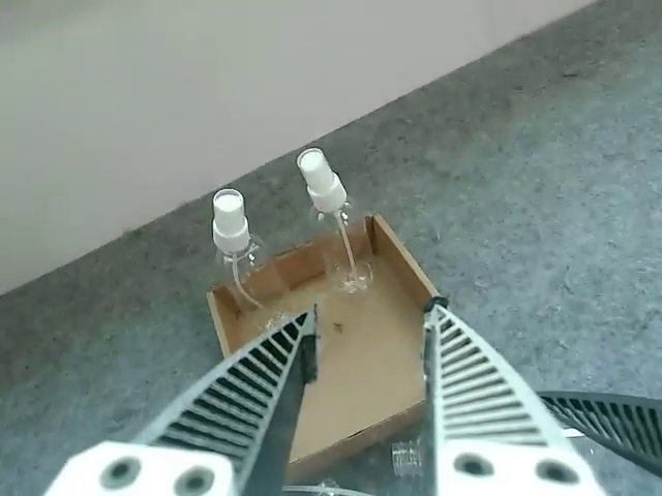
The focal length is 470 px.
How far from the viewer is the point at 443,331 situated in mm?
113

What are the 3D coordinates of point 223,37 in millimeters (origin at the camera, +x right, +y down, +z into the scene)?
(-93, -184, 413)

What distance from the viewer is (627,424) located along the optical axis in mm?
149

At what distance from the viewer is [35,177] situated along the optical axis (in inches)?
16.41

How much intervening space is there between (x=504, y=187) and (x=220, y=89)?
10.98 inches

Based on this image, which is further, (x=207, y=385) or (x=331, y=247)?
(x=331, y=247)

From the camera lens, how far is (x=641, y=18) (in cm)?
54.3

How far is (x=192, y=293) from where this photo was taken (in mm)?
426

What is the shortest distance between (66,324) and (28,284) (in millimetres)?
84

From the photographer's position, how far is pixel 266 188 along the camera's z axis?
1.618 feet

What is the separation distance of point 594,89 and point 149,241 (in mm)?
484

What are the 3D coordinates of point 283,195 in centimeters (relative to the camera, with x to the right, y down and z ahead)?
(-4.7, -5.3, 48.1)

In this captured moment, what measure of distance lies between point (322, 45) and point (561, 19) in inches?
12.75

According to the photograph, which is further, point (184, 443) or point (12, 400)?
point (12, 400)

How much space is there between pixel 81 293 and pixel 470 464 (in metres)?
0.46

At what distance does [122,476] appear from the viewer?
0.07 meters

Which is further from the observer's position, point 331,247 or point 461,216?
point 461,216

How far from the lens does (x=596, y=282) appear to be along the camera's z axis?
0.35m

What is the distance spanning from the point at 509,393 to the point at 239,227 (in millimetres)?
221

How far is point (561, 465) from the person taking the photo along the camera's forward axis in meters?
0.07

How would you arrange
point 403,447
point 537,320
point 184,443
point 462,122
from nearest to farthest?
point 184,443, point 403,447, point 537,320, point 462,122

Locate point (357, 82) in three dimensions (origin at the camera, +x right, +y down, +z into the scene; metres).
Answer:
(0.030, -0.178, 0.505)

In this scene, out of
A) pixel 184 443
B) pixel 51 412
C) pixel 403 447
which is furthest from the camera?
pixel 51 412
